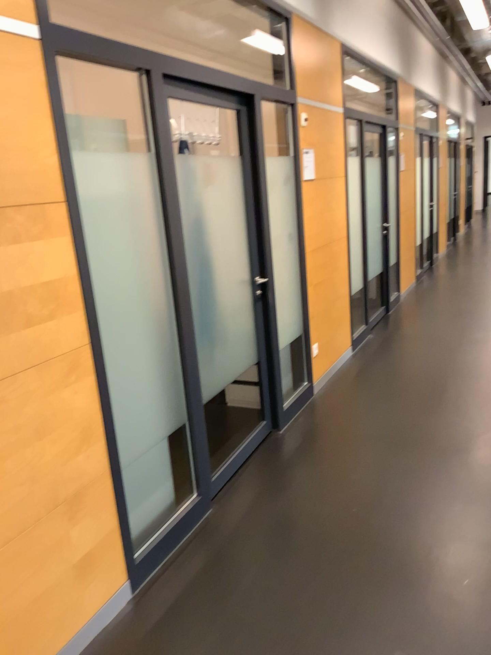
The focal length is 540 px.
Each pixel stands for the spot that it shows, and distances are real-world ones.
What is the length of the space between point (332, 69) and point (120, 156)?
2.88 metres

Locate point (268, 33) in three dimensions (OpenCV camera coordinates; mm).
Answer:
(184, -2181, 4133)

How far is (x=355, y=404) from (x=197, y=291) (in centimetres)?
171

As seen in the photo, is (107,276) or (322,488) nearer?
(107,276)

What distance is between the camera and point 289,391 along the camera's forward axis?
3812 mm

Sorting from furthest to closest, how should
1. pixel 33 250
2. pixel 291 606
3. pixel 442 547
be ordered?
pixel 442 547 > pixel 291 606 > pixel 33 250

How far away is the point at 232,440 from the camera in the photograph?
3.48 m

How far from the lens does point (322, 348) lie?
4.40 m

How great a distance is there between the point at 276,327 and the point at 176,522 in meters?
1.43

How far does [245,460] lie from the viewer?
3178 millimetres

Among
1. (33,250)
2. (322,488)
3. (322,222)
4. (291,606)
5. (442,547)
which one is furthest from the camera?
(322,222)

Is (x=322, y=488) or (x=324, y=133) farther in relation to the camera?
(x=324, y=133)

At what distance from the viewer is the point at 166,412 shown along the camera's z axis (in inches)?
100

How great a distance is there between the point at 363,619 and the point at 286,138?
285cm

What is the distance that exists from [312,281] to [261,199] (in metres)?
1.19

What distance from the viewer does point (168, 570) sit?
91.9 inches

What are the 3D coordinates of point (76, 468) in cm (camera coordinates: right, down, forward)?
(-60, 53, 194)

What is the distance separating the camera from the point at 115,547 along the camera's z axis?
2164mm

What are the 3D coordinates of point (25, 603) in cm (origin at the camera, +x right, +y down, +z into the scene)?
(-70, 91, 175)

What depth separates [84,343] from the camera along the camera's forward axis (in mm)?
1956

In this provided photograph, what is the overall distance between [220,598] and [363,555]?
635 mm

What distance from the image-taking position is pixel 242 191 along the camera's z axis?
316cm

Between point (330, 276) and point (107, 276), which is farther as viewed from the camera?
point (330, 276)
